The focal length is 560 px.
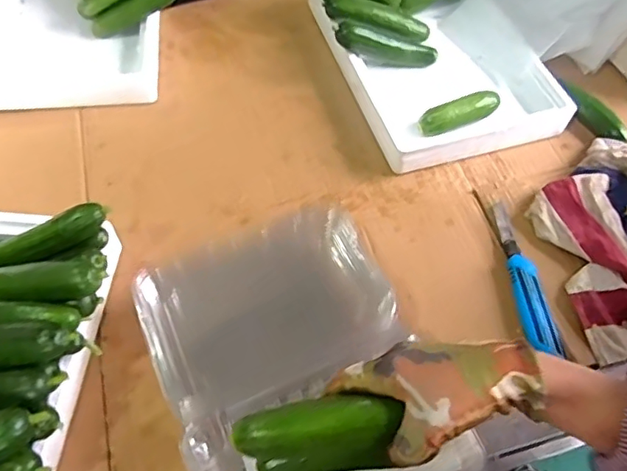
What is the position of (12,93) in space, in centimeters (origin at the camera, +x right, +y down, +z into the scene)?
(-38.1, -18.0, 71.5)

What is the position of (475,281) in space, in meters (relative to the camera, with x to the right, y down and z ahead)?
(0.178, 0.050, 0.613)

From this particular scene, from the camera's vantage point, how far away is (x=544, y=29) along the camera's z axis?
76.0 centimetres

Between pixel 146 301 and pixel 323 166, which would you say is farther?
pixel 323 166

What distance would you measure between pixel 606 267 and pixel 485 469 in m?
0.277

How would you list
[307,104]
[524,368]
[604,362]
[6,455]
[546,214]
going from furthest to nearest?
[307,104], [546,214], [604,362], [6,455], [524,368]

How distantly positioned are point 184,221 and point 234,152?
114 millimetres

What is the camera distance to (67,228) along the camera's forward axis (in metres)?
0.523

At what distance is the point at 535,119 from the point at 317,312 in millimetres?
393

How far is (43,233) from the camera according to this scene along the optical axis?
527 mm

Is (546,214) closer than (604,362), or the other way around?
(604,362)

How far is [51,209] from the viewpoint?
2.114 ft

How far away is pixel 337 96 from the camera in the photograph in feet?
2.510

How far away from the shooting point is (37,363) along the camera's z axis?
0.459 m

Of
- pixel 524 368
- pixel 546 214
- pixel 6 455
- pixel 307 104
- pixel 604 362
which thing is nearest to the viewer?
pixel 524 368

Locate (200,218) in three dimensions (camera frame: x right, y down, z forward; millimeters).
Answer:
(-129, -20, 646)

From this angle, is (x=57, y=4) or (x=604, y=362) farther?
(x=57, y=4)

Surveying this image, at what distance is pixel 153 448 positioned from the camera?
0.524 meters

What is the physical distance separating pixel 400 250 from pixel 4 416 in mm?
396

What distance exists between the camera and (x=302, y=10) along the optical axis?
0.850 meters

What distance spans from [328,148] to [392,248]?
0.169 meters

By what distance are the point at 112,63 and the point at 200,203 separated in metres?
0.256

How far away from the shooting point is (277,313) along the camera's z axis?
60.8 centimetres
